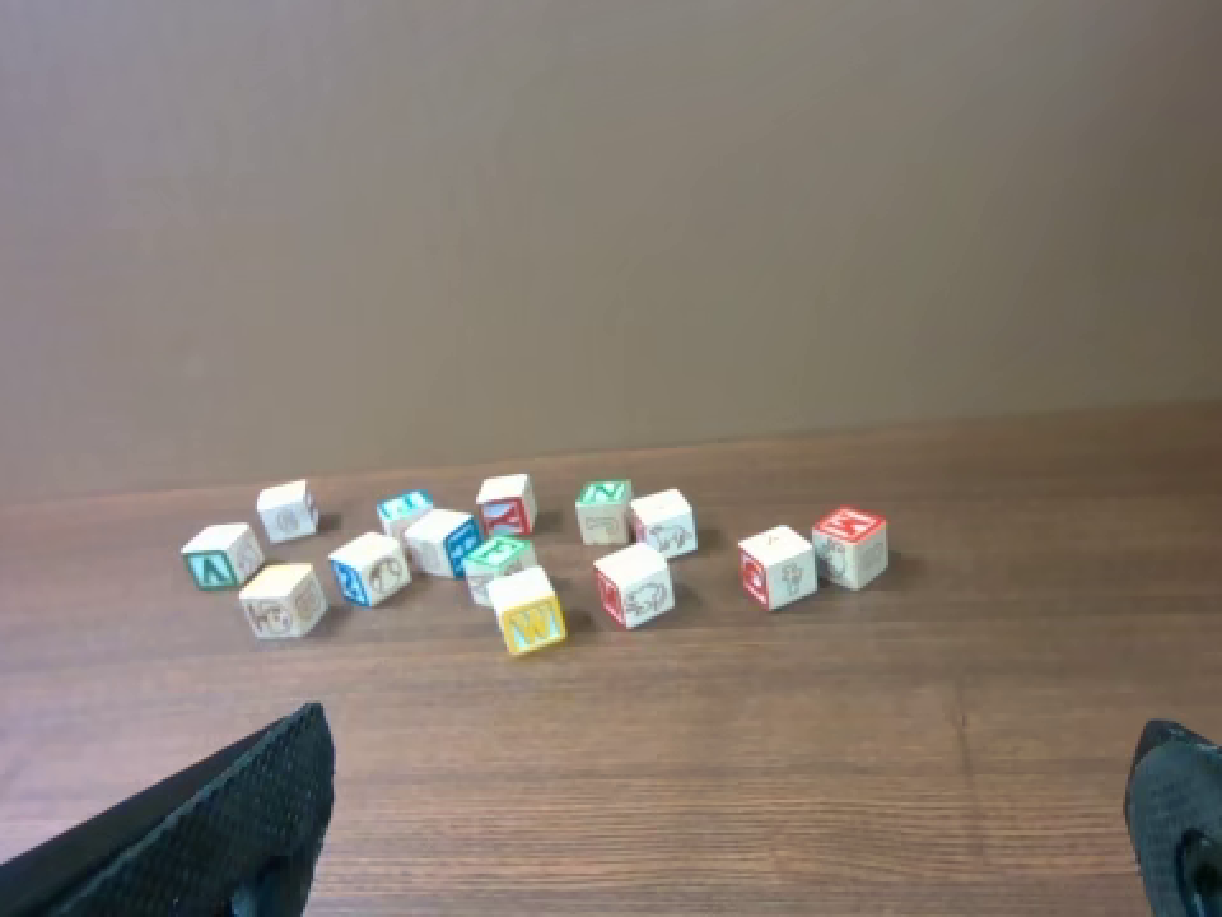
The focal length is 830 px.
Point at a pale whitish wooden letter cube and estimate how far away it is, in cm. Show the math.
Pixel: (780, 571)
Opposite edges: (745, 581), (811, 554)
Size in the image = √((811 - 745)² + (581 - 554)²) = 71 px
True size ≈ 3.8 cm
Depth = focal length · true size / size in the image = 830 · 3.8 / 71 = 44.4 cm
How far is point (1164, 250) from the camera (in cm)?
56.3
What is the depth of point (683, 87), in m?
0.537
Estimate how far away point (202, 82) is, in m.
0.551
